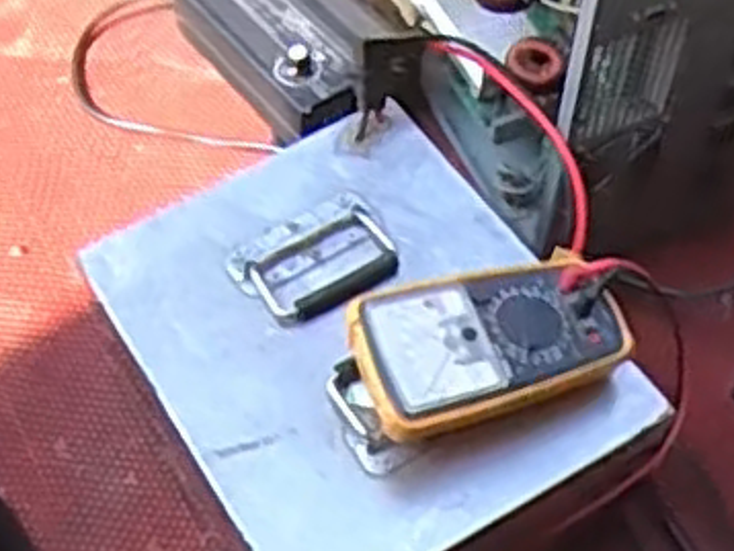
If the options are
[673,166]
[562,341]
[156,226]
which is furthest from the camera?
[673,166]

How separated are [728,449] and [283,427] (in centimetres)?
36.4

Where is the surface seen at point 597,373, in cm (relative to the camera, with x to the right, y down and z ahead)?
(13.5, 5.8, 72.2)

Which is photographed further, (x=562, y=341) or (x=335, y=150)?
(x=335, y=150)

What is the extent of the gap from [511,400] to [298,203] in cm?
21.1

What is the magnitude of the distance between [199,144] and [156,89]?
0.085m

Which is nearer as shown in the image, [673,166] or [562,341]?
[562,341]

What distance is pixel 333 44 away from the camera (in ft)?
3.338

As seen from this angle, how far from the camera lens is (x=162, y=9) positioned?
1123 millimetres

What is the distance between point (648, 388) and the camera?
75.2 cm

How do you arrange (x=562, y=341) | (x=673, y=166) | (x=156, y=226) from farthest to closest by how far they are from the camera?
1. (x=673, y=166)
2. (x=156, y=226)
3. (x=562, y=341)

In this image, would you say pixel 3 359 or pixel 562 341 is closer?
pixel 562 341

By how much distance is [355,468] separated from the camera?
0.713m

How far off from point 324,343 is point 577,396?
15.9cm

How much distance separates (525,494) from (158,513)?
294 millimetres

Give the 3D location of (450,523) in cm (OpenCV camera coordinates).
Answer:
(4.7, 14.3, 69.9)

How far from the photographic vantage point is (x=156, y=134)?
3.437 feet

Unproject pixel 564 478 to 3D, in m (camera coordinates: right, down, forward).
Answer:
(0.114, 0.119, 0.716)

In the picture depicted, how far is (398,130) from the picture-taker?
0.862 metres

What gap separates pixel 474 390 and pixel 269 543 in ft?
0.485

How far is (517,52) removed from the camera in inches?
36.37

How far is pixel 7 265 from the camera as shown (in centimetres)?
97.5

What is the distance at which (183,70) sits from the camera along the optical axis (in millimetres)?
1104
